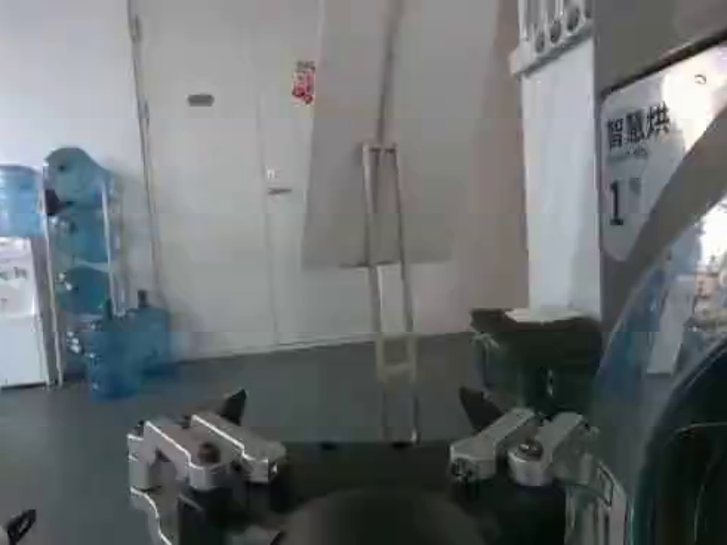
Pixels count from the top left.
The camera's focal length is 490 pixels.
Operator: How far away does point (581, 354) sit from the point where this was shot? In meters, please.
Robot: It's roughly 1.507 m from the lens.
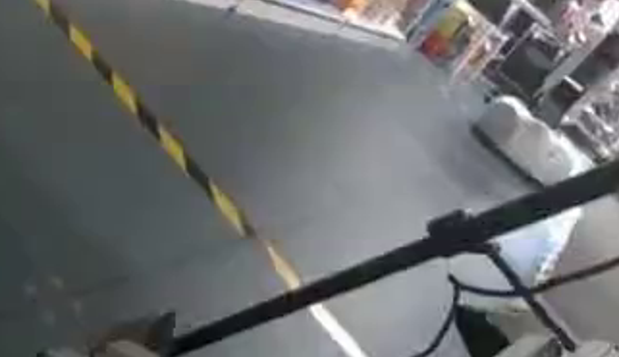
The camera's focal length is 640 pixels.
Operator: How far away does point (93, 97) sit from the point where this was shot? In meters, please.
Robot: It's roughly 1.333 m from the lens.
